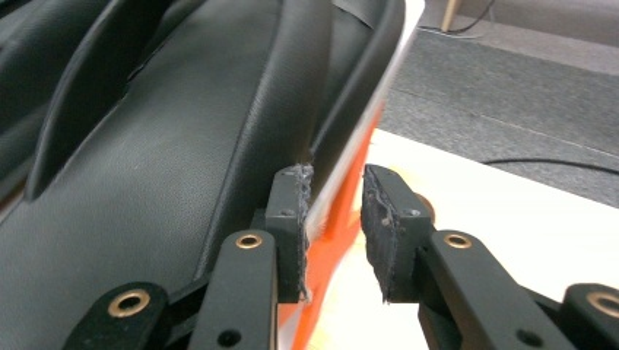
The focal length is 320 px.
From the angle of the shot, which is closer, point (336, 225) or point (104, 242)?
point (104, 242)

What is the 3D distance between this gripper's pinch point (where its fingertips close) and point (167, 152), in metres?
0.09

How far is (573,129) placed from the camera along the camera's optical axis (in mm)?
1068

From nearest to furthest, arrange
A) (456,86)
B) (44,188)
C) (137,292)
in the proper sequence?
(137,292) < (44,188) < (456,86)

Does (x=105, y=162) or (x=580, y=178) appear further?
(x=580, y=178)

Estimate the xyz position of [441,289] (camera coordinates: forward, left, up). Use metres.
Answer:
(0.064, -0.027, -0.023)

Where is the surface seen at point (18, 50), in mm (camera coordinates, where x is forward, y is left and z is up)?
(147, 135, 59)

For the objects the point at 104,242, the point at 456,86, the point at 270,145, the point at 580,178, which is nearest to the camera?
the point at 270,145

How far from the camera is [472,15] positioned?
4.660ft

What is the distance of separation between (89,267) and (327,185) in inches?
3.85

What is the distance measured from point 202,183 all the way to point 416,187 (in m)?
0.24

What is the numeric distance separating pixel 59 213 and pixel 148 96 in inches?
2.74

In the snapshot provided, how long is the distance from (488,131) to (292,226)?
1213 millimetres

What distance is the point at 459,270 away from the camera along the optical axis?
0.203ft

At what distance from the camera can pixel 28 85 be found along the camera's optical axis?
152mm

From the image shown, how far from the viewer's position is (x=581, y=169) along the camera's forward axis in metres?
0.99

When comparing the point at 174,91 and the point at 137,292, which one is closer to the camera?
the point at 137,292

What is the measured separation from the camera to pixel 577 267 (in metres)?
0.27

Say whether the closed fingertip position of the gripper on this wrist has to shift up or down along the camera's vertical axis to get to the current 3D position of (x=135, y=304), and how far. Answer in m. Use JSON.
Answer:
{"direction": "down", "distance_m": 0.017}

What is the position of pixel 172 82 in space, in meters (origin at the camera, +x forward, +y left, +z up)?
(0.168, 0.072, 0.050)

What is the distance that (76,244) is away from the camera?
124mm

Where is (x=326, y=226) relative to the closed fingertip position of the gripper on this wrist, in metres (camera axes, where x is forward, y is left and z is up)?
(0.068, -0.001, -0.021)

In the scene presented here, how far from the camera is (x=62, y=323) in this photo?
0.10 meters

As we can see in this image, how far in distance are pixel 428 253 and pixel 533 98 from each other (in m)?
1.37

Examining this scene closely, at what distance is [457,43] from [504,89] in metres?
0.30

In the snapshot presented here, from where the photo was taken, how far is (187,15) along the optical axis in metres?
0.18

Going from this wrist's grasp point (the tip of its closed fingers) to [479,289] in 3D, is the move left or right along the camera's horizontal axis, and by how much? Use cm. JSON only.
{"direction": "right", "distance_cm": 2.2}
